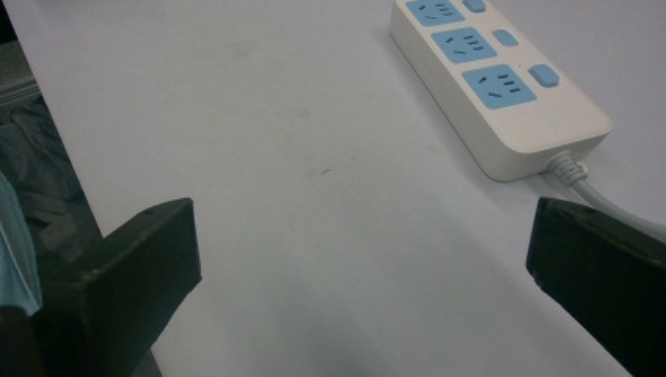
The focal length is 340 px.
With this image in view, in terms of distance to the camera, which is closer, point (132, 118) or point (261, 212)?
point (261, 212)

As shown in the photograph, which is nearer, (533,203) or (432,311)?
(432,311)

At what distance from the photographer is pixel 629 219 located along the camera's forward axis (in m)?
0.184

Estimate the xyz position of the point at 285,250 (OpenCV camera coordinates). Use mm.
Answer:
(-25, 33, 178)

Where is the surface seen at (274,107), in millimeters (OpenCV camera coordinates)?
(-40, -55, 233)

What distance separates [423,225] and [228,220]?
0.349ft

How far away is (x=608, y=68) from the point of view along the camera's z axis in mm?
263

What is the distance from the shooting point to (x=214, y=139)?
0.218 meters

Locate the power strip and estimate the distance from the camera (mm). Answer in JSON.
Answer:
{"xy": [494, 80], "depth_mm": 208}

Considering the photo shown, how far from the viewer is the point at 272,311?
0.529 feet

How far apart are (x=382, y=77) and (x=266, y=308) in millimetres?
179

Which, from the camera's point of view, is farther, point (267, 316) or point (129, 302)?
point (267, 316)

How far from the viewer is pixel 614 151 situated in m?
0.217

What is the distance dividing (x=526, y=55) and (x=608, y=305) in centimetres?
20.1

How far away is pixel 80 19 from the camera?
28.7 centimetres

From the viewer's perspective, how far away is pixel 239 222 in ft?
0.612

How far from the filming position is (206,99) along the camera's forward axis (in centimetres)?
23.6
